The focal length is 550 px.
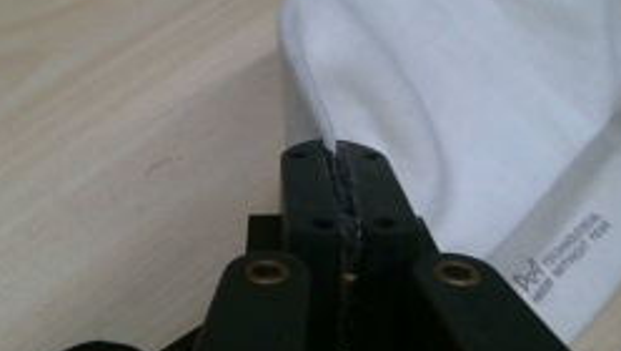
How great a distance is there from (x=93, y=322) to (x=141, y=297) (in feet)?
0.047

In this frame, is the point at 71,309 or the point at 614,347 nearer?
the point at 71,309

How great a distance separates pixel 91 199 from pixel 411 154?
99 mm

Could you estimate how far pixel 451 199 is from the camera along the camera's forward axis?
0.128 metres

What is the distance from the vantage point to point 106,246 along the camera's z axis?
0.518 ft

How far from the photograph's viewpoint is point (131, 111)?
0.586ft

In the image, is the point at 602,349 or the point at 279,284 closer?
the point at 279,284

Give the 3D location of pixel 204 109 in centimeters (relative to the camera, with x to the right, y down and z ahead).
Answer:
(-3.7, -2.3, 18.4)

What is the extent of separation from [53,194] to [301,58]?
9.6 cm

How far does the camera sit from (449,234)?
0.403 feet

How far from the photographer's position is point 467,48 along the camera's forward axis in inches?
6.12

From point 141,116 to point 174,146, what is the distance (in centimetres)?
1.6

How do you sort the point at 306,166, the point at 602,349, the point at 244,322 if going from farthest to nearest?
the point at 602,349, the point at 306,166, the point at 244,322

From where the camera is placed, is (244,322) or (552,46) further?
(552,46)

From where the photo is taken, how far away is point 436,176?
128 mm

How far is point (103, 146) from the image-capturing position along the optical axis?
0.171 meters

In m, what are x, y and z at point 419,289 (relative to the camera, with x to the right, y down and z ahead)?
(0.013, 0.014, 0.069)

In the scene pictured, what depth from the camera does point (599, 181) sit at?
198 mm

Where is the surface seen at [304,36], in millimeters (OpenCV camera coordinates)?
(-2, -31, 120)

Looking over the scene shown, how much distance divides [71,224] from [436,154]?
107 millimetres

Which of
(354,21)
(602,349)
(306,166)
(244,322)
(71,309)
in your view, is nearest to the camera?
(244,322)

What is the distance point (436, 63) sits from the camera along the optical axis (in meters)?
0.146
